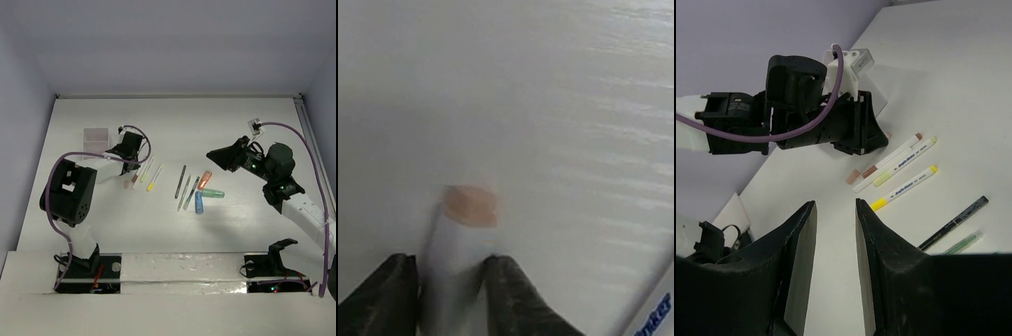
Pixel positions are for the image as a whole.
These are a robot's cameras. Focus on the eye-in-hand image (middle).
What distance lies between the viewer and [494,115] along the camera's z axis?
0.146 metres

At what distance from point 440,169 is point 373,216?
0.019 meters

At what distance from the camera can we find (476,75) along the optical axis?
0.144 m

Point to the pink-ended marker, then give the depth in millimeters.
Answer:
[464,222], 148 millimeters

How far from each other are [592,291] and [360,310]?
0.211ft

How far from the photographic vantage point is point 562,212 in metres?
0.149

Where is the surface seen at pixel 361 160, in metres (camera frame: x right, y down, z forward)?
(-0.033, -0.002, 0.148)

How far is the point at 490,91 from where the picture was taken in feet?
0.475

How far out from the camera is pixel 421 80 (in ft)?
0.475

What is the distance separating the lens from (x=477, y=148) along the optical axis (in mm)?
147

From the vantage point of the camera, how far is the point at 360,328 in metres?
0.096

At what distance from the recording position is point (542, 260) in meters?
0.150

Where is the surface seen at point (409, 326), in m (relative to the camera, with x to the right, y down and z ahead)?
(-0.022, 0.037, 0.147)

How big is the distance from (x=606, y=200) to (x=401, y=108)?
2.00 inches
